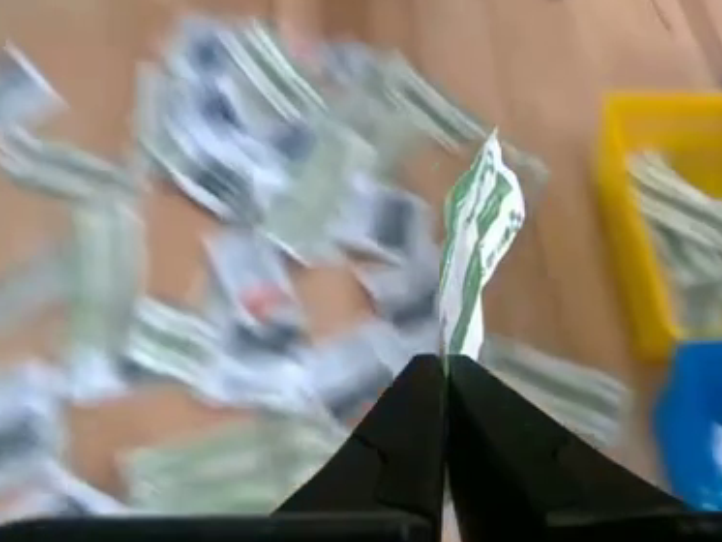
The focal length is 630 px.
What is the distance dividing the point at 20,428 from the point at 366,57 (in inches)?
11.90

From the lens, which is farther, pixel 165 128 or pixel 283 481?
pixel 165 128

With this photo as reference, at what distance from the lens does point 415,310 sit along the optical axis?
331 millimetres

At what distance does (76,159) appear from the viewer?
379mm

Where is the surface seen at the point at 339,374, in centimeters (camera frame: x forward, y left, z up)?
(31.6, 1.0, -5.2)

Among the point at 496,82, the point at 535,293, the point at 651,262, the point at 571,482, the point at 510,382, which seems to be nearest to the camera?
the point at 571,482

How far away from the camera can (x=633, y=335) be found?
0.331m

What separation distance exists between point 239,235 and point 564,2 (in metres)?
0.312

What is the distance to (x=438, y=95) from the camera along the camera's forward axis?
413mm

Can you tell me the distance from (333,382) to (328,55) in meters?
0.233

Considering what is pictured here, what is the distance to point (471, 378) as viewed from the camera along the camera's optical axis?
0.304 ft

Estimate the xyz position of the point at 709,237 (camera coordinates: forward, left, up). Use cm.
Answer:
(33.1, -19.0, 1.8)

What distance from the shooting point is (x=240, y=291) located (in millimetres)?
335

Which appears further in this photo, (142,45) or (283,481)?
(142,45)

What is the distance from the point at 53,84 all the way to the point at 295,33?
0.161m

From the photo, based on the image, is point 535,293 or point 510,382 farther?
point 535,293

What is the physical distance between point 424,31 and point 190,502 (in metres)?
0.343

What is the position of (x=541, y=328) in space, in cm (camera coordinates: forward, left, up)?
(33.4, -9.8, -3.1)

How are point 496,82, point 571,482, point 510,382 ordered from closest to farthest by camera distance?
point 571,482, point 510,382, point 496,82

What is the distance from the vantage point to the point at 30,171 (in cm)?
37.3

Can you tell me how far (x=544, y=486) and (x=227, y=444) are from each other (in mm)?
257

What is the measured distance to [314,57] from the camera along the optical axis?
0.426m

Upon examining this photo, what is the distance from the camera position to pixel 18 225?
0.355 m
